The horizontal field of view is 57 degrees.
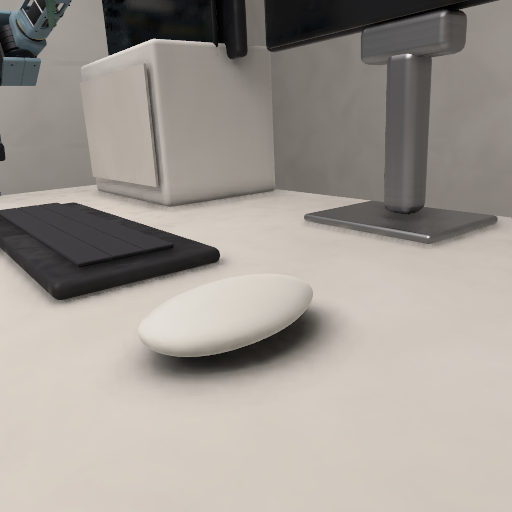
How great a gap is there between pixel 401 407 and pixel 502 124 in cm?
261.0

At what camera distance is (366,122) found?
3129 mm

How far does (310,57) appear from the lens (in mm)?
3409

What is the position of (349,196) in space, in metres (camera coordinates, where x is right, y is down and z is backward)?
(0.665, -0.423, -3.376)

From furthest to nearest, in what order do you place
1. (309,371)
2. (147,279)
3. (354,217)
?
(354,217), (147,279), (309,371)

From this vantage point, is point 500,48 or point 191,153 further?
point 500,48

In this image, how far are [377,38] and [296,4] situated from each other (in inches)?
6.72

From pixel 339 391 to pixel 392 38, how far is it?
0.525 m

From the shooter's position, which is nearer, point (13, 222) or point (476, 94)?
point (13, 222)

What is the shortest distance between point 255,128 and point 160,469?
860 mm

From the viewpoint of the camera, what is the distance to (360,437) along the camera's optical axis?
0.746 feet

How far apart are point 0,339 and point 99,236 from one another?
0.233m

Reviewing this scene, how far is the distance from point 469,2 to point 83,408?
59.9 centimetres

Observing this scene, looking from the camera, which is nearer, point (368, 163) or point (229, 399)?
point (229, 399)

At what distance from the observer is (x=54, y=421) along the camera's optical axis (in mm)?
252

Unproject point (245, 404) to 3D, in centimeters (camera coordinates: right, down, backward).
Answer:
(-0.6, 8.1, -25.9)

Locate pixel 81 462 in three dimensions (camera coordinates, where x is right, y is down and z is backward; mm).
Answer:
(-81, 96, -220)

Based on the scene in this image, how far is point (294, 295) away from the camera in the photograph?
0.324 metres

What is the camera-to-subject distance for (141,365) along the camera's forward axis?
12.10 inches

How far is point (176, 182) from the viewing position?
905 millimetres

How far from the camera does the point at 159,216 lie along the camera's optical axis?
0.825 m

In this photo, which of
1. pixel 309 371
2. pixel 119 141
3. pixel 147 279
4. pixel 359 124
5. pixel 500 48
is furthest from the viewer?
pixel 359 124

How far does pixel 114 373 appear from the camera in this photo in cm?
29.9
